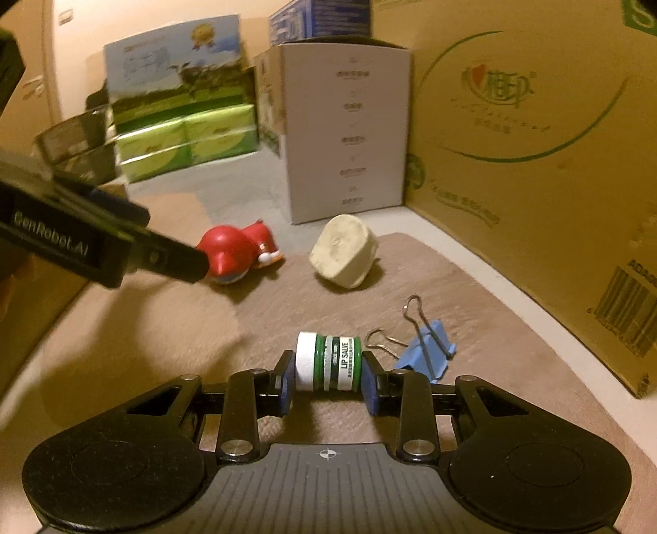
**The spot at (436,257) — depth?
A. 151 mm B. 87 mm C. 262 mm**
C

**The spot at (446,187) — depth?
A. 484 mm B. 276 mm**
B

**The spot at (523,227) — depth?
A. 304 mm B. 452 mm C. 138 mm D. 205 mm**
D

**The spot at (380,490) — depth?
A. 169 mm B. 108 mm C. 44 mm D. 69 mm**
C

**The spot at (290,228) — depth?
A. 120 mm B. 306 mm C. 191 mm**
B

**The spot at (280,40) — depth?
A. 2996 mm B. 418 mm C. 1554 mm D. 806 mm**
B

**I'd like the distance from the camera to the spot at (228,425).
A. 30 mm B. 63 mm**
B

